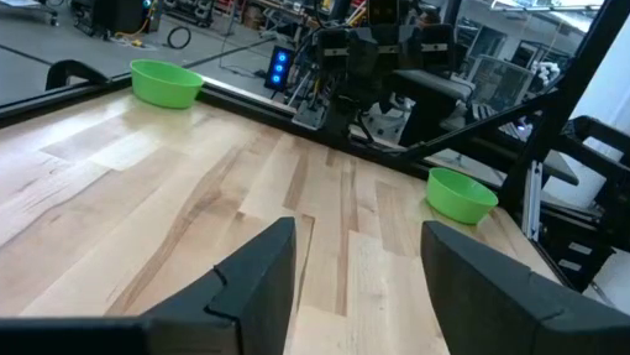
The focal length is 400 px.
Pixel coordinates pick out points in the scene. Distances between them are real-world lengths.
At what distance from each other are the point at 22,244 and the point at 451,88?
1079 mm

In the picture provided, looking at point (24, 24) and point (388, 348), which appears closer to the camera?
point (388, 348)

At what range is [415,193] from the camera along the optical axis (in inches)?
26.34

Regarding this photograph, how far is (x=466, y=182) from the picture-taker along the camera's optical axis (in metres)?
0.695

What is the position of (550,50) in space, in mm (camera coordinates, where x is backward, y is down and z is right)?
(-3785, -1238, 2288)

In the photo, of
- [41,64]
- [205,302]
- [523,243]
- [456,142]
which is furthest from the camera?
[41,64]

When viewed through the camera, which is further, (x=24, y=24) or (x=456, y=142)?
(x=24, y=24)

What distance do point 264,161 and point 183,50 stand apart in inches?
132.35

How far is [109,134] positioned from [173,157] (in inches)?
3.30

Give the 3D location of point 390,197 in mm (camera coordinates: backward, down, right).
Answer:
(-617, 30, 117)

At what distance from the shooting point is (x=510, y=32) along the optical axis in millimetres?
3881

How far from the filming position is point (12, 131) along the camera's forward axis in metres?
0.426

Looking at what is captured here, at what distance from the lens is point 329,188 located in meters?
0.568

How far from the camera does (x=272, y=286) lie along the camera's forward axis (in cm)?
7.8

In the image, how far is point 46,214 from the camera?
332 millimetres

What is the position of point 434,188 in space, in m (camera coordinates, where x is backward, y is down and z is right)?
(-0.642, 0.018, 0.192)

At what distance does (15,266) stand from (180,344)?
306 millimetres

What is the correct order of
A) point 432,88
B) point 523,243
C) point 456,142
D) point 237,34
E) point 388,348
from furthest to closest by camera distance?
point 237,34
point 432,88
point 456,142
point 523,243
point 388,348

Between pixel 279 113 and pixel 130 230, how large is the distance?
459 mm

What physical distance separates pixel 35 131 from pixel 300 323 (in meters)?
0.362

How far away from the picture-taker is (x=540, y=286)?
6.8 centimetres

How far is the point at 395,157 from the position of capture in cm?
74.7

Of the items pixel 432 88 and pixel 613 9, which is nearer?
pixel 613 9
